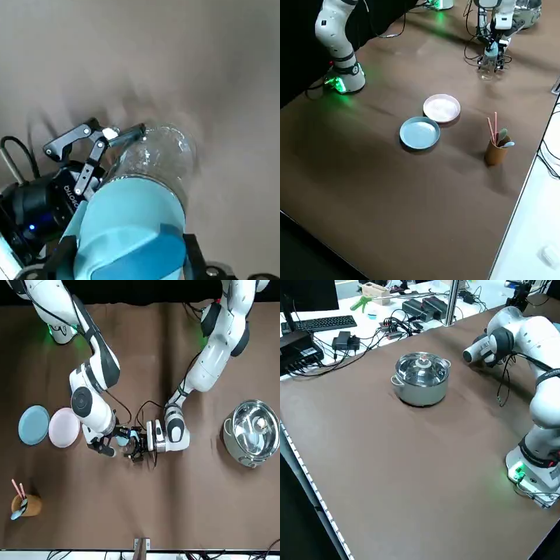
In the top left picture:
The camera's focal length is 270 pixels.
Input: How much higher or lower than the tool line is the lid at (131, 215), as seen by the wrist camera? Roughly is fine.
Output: 22 millimeters up
